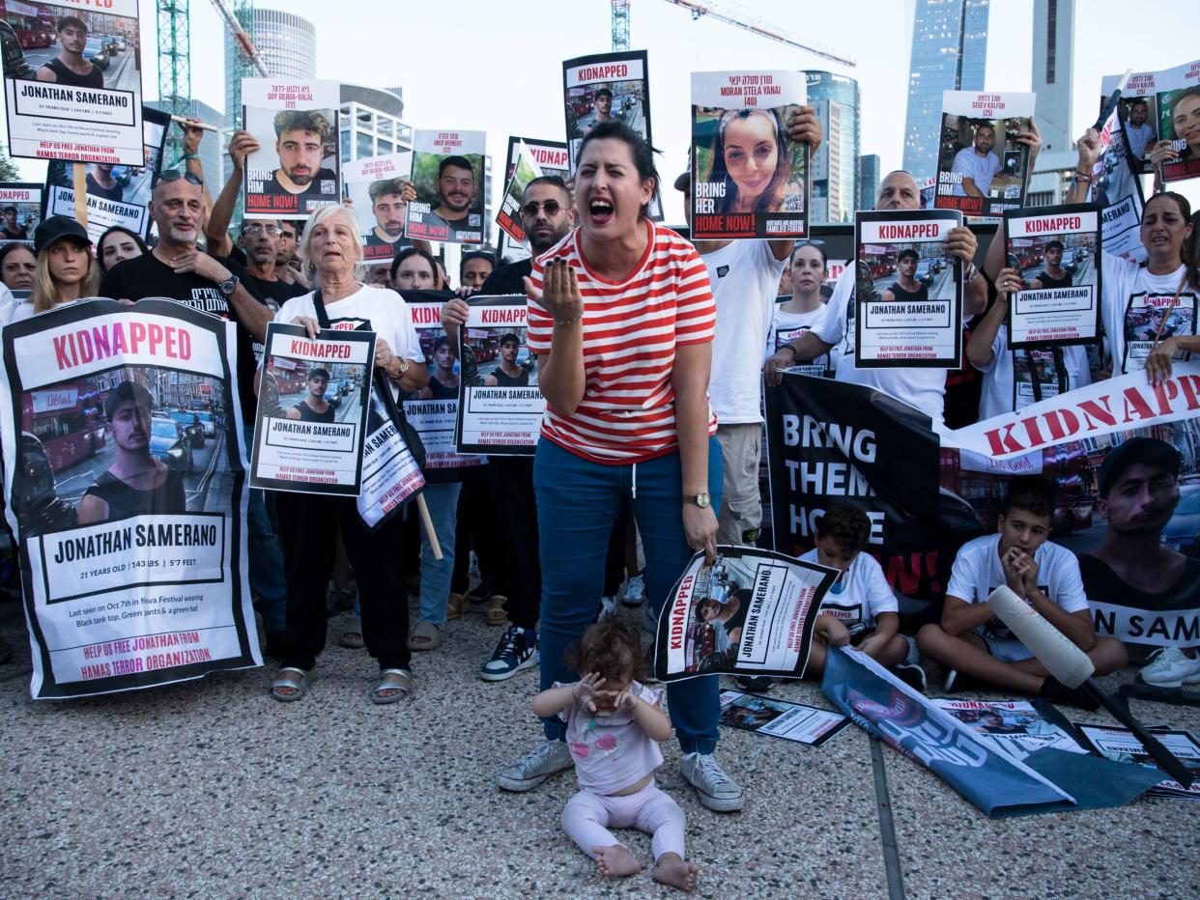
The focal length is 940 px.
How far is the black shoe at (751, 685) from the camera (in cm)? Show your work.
Edge pixels: (735, 683), (773, 683)
Actual size across the view ≈ 15.4 cm
Size in the image = 773 - 735 = 38 px
Distance = focal length * actual size / size in the image = 940 * 15.4 / 38 = 380.9 cm
